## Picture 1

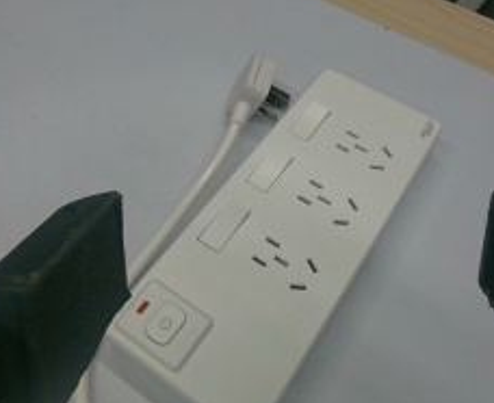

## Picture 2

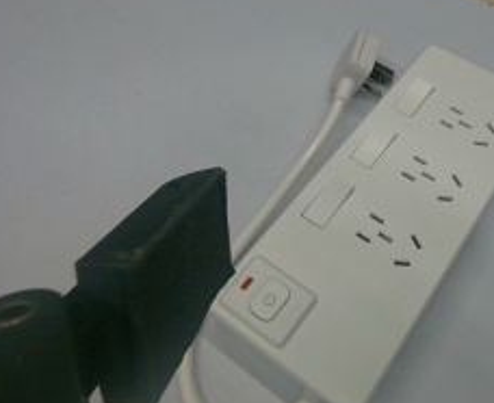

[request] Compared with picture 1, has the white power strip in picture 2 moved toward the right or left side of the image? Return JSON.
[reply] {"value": "right"}
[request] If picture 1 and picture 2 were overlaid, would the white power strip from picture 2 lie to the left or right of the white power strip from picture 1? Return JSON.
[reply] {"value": "right"}
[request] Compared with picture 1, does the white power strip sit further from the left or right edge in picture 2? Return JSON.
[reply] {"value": "left"}
